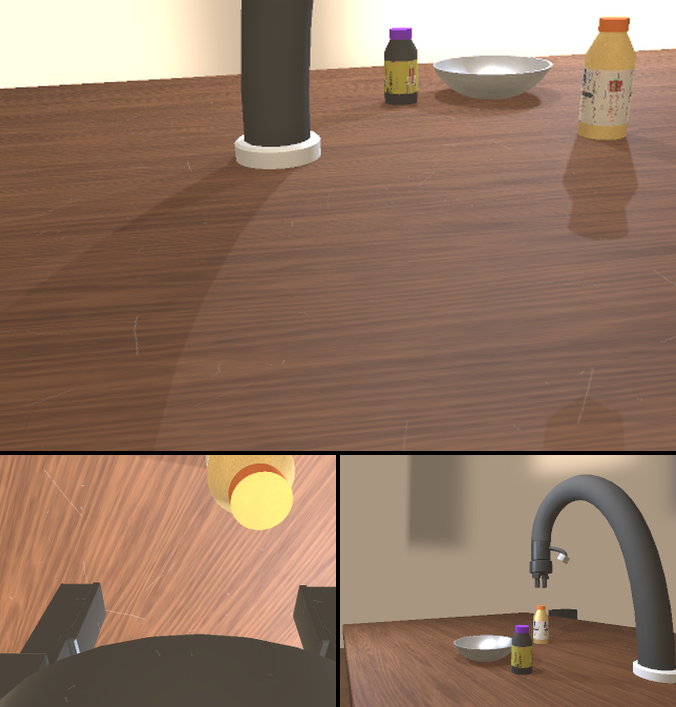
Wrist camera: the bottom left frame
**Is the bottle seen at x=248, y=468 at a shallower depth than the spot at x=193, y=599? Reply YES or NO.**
YES.

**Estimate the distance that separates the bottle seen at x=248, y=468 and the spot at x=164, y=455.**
128 millimetres.

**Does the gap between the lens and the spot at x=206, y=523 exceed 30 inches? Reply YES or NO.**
NO.

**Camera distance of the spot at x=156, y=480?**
276 millimetres.

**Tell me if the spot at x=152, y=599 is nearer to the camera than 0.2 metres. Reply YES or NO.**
NO.

